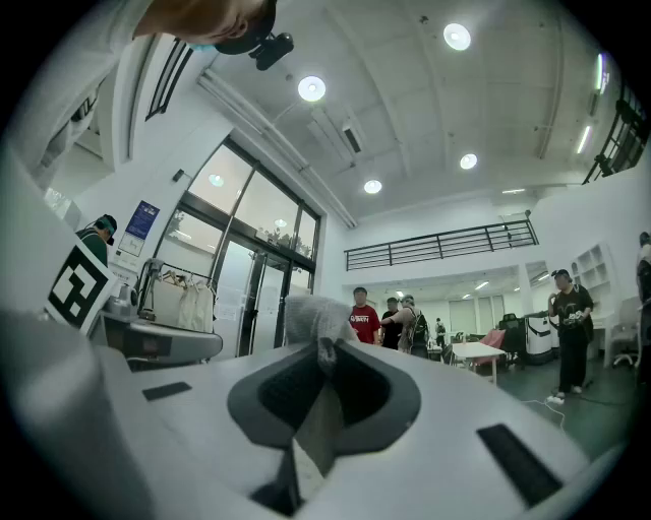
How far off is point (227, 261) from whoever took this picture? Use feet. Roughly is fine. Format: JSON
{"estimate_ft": 8}

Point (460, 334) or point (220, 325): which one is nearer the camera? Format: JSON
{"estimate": "point (220, 325)"}

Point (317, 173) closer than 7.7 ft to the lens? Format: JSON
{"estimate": false}

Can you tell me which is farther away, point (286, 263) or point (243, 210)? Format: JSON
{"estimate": "point (286, 263)"}

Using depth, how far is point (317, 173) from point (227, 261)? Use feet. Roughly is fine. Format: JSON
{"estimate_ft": 11}

